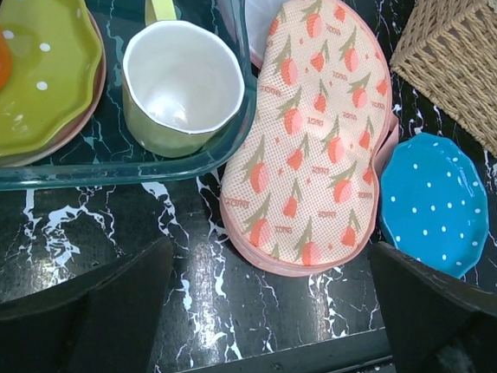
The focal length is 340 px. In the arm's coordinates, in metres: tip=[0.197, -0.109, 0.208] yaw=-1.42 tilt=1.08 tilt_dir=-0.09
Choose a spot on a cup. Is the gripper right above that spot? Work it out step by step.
Cup: at (181, 84)
Going straight down, the gripper lands at: (191, 254)
Offset right in the picture ≈ -0.026 m
Offset up in the picture ≈ 0.151 m
Picture right, in the arm's axes = (cos(yaw), sin(yaw)) = (cos(-1.42), sin(-1.42)) = (0.150, -0.989)
Picture up, in the arm's axes = (-sin(yaw), cos(yaw)) = (0.989, 0.150)
Move = offset right · picture right + offset up · picture up = -0.026 · (0.150, -0.989) + 0.151 · (0.989, 0.150) = (0.145, 0.048) m
Goal = tip + move = (0.197, -0.109) + (0.145, 0.048) = (0.342, -0.061) m
Length of the move = √(0.145² + 0.048²) = 0.153 m
Lined up (within 0.02 m)? 0.153 ≥ 0.02, so no
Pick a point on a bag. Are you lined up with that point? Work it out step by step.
Bag: at (304, 158)
Going straight down, the gripper lands at: (191, 254)
Offset right in the picture ≈ 0.102 m
Offset up in the picture ≈ 0.100 m
Picture right, in the arm's axes = (cos(yaw), sin(yaw)) = (cos(-1.42), sin(-1.42)) = (0.150, -0.989)
Picture up, in the arm's axes = (-sin(yaw), cos(yaw)) = (0.989, 0.150)
Move = offset right · picture right + offset up · picture up = 0.102 · (0.150, -0.989) + 0.100 · (0.989, 0.150) = (0.114, -0.086) m
Goal = tip + move = (0.197, -0.109) + (0.114, -0.086) = (0.311, -0.195) m
Length of the move = √(0.114² + (-0.086)²) = 0.143 m
Lined up (within 0.02 m)? 0.143 ≥ 0.02, so no
